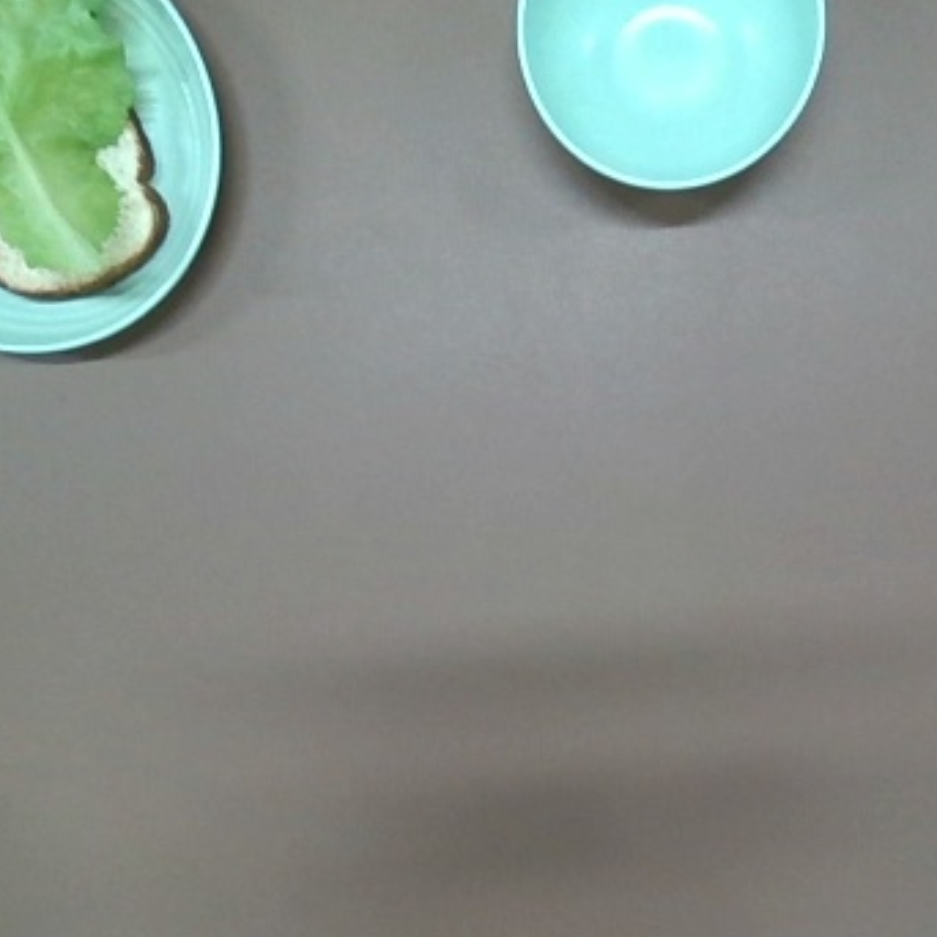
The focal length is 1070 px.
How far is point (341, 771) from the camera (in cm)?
58.3
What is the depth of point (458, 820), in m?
0.588
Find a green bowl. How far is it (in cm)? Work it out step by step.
Pixel: (669, 56)
Edges: (521, 67), (817, 67)
Size in the image = 817 - 521 = 296 px
Physical size: about 13.5 cm
Depth = focal length * physical size / size in the image = 1070 * 13.5 / 296 = 48.8 cm
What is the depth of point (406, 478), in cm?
55.3
